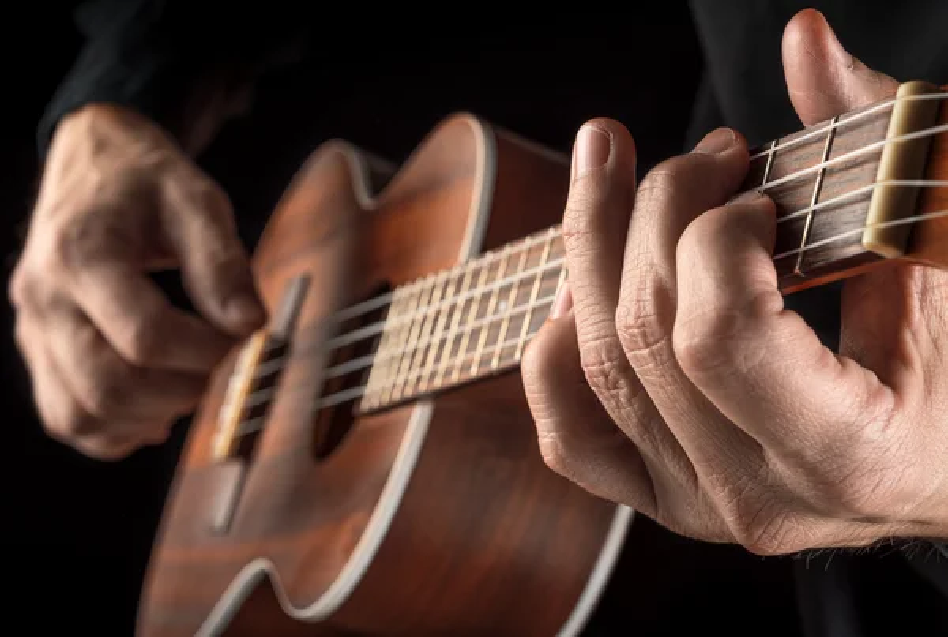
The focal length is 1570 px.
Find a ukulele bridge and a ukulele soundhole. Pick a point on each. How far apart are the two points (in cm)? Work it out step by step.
Ukulele bridge: at (253, 399), depth: about 50.7 cm
Ukulele soundhole: at (346, 376), depth: about 46.3 cm
Offset across the image: about 3.5 cm
Depth offset = 50.7 - 46.3 = 4.4 cm
Distance = sqrt(offset across the image^2 + depth offset^2) = sqrt(3.5^2 + 4.4^2) = 5.6 cm
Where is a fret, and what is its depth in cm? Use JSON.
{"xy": [828, 192], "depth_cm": 29.8}
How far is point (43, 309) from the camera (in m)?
0.524
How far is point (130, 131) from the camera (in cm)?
56.2
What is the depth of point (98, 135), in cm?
55.9
